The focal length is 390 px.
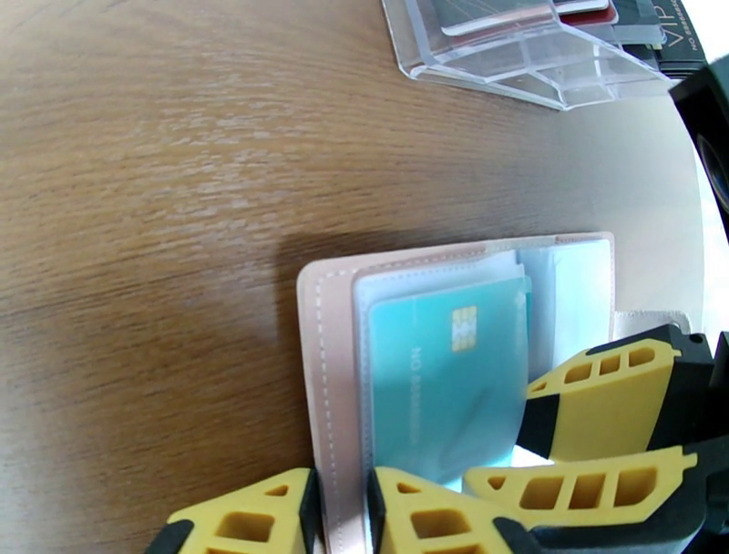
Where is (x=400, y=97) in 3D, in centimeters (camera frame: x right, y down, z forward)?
(1.4, -5.1, 9.3)

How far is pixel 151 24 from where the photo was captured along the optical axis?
62 mm

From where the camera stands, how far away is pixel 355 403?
85 mm

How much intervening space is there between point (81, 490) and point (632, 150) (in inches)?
11.62

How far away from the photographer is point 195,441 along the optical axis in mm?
76

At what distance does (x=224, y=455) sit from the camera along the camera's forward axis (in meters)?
0.079

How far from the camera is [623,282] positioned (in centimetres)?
16.6

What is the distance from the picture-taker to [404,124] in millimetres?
94

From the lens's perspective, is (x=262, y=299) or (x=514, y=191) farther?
(x=514, y=191)

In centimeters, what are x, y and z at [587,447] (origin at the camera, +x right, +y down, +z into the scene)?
(7.8, 5.2, 9.7)

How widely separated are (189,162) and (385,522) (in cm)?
8.4

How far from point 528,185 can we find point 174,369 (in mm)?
121

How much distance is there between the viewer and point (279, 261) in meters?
0.082

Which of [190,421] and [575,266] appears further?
[575,266]

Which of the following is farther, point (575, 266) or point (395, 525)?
point (575, 266)

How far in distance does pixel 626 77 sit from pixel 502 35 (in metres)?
0.058

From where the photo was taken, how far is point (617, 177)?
158 mm

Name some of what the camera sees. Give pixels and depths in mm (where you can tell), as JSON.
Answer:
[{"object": "card holder", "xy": [323, 364], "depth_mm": 82}, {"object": "clear rack", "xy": [510, 55]}, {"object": "tabletop", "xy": [164, 182], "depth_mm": 69}]
